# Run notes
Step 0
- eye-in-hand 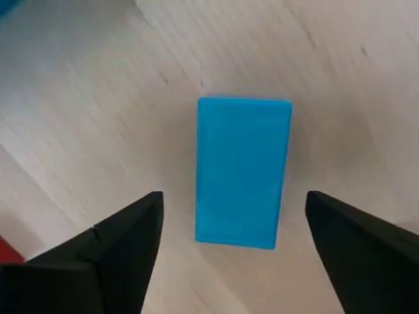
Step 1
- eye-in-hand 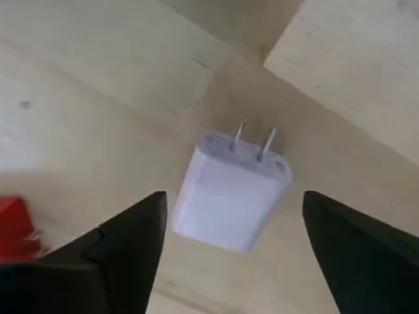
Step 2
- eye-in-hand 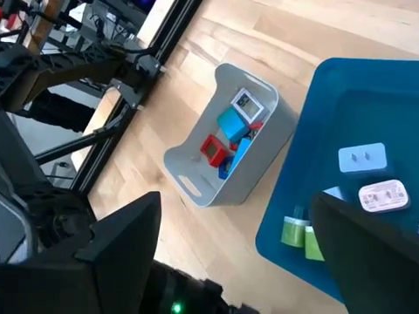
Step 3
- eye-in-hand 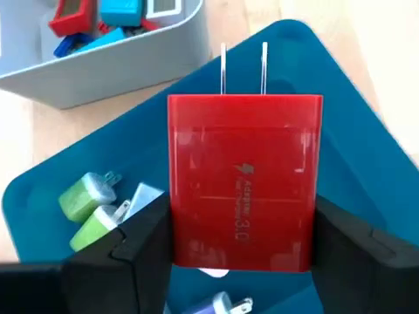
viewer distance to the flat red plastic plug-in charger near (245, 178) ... 8 cm
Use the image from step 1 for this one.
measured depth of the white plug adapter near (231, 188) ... 10 cm
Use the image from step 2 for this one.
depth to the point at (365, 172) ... 30 cm
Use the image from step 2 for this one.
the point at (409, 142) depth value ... 31 cm
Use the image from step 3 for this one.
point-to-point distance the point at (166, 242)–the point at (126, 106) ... 22 cm
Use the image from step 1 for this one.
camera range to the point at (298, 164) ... 12 cm
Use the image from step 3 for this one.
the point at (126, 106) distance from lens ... 28 cm
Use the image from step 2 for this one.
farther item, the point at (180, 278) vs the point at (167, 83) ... the point at (167, 83)
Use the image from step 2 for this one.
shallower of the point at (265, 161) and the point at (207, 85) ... the point at (265, 161)
